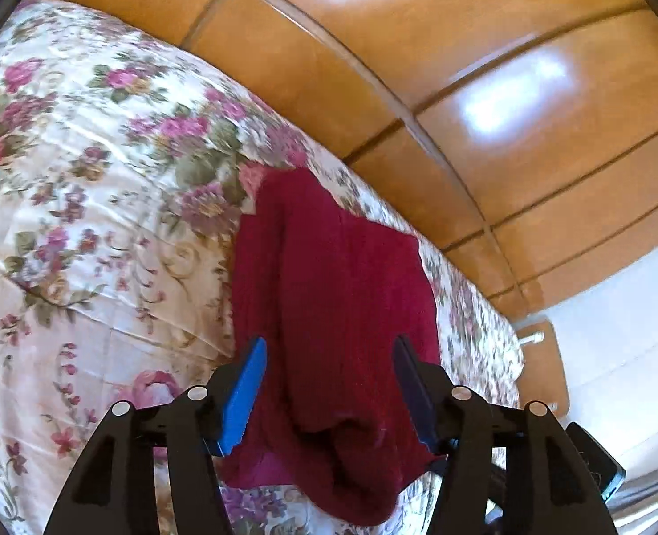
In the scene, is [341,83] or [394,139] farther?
[394,139]

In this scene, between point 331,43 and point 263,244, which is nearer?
point 263,244

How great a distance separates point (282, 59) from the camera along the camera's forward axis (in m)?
0.35

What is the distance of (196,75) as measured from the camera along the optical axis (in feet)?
0.87

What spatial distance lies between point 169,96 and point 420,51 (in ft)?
1.24

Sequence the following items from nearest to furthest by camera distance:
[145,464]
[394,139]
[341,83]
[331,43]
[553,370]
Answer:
[145,464], [331,43], [341,83], [394,139], [553,370]

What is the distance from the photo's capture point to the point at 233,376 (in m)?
0.09

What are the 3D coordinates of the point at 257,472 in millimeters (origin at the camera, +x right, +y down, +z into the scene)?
(-46, 130, 135)

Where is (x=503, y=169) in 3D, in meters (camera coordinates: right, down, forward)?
(0.387, -0.220, 0.492)

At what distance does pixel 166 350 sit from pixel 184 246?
8.5 cm

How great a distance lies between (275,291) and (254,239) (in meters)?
0.05

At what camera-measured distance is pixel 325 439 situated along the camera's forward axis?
6.25 inches

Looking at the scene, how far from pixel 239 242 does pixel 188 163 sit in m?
0.10

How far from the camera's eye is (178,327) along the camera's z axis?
0.17 meters

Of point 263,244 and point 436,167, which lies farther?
point 436,167

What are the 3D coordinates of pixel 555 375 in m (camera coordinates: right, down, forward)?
(0.979, 0.462, 0.813)

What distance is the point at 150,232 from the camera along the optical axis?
0.586 feet

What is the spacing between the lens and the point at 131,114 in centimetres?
18.5

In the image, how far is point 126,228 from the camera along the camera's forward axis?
0.535 feet

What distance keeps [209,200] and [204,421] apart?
21.1cm

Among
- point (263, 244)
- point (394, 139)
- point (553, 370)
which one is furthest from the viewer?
point (553, 370)

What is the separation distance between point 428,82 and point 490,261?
59.3 centimetres

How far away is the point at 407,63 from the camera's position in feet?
1.14
